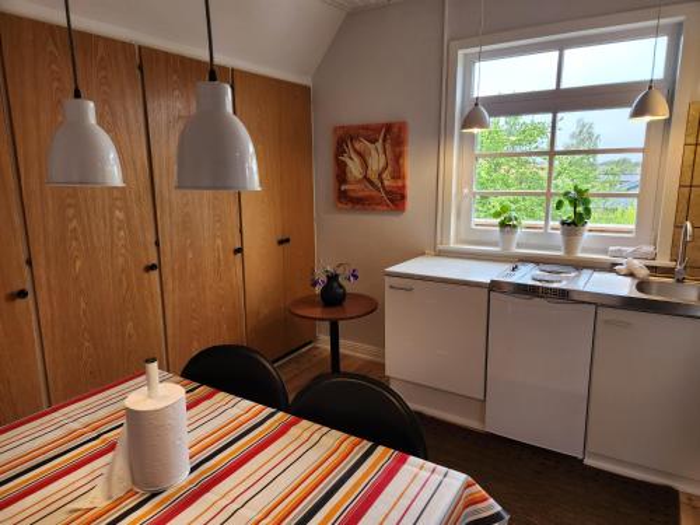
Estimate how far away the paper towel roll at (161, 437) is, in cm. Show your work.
Opposite edges: (160, 382), (167, 489)
Real span ≈ 23.6 cm
Span in the image = √((167 − 160)² + (489 − 382)²) = 107 px
Focal length ≈ 450 px
Depth = focal length × real span / span in the image = 450 × 23.6 / 107 = 99.3 cm
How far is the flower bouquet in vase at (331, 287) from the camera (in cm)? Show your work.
Opposite edges: (311, 279), (358, 279)
Real span ≈ 28.3 cm
Span in the image = 358 − 311 = 47 px
Depth = focal length × real span / span in the image = 450 × 28.3 / 47 = 271.0 cm
